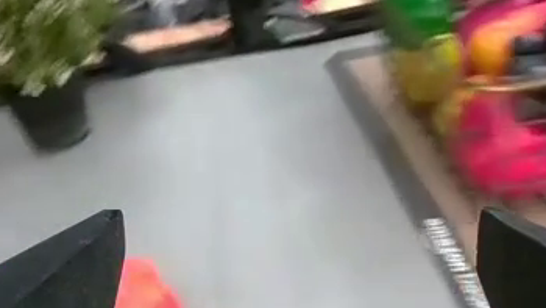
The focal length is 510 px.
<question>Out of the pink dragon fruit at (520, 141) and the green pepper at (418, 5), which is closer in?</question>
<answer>It's the pink dragon fruit.</answer>
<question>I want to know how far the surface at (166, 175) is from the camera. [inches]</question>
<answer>It's about 18.0 in away.</answer>
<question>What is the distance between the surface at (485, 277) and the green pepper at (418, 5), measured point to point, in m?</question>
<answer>0.389 m or so.</answer>
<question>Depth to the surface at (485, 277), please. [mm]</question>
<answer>103 mm or so.</answer>
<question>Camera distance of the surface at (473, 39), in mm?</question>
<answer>378 mm, roughly.</answer>
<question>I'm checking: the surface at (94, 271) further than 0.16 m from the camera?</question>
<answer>No.</answer>
